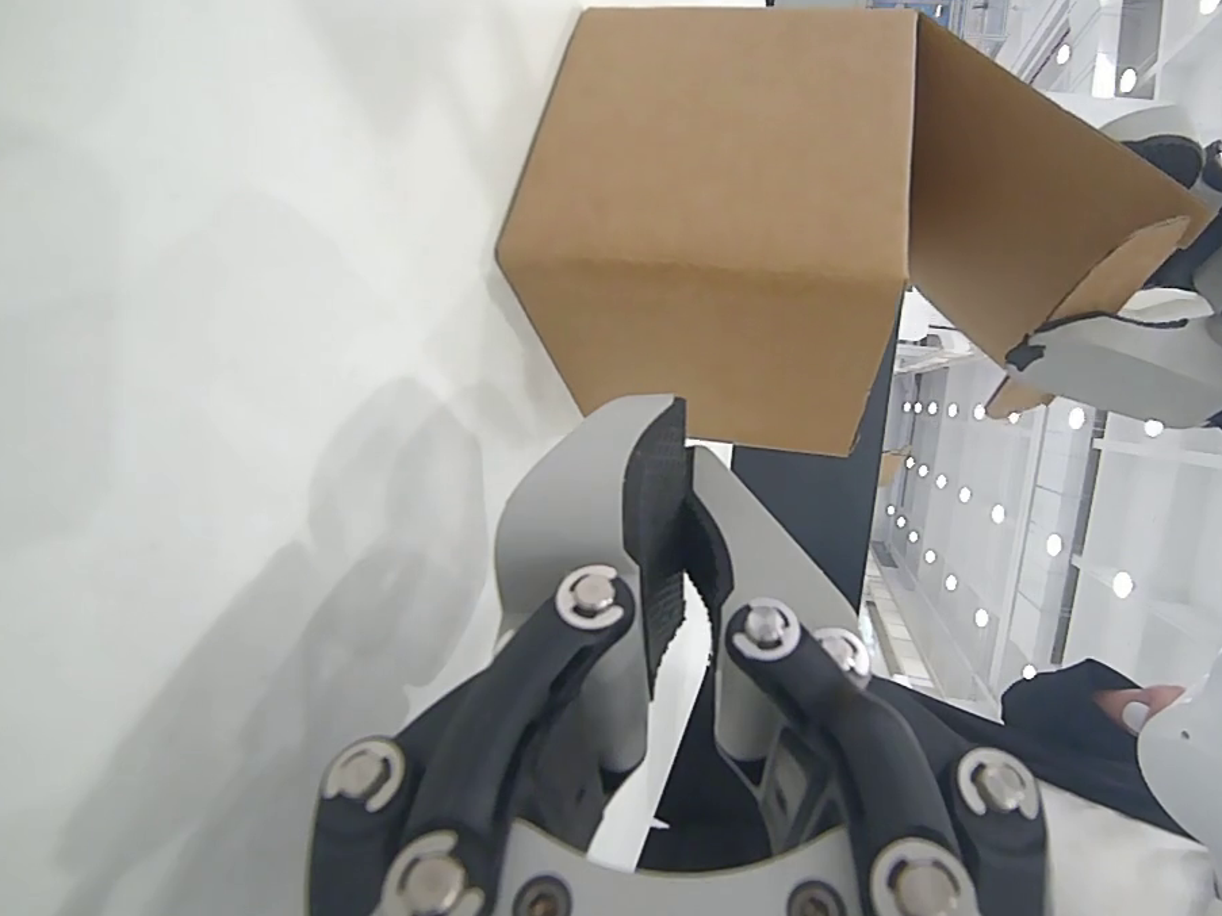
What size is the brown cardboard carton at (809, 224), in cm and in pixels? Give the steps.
True size ≈ 13.6 cm
Opposite edges: (518, 186), (1149, 270)
Apparent size = sqrt((1149 - 518)^2 + (270 - 186)^2) = 637 px
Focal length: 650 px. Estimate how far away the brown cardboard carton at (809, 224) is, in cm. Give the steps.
Depth = focal length * true size / apparent size = 650 * 13.6 / 637 = 13.9 cm
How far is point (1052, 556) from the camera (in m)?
4.921
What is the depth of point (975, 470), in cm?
578.1
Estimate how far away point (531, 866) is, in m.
0.060
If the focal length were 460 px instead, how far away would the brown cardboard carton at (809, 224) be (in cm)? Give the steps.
Depth = focal length * true size / apparent size = 460 * 13.6 / 637 = 9.8 cm
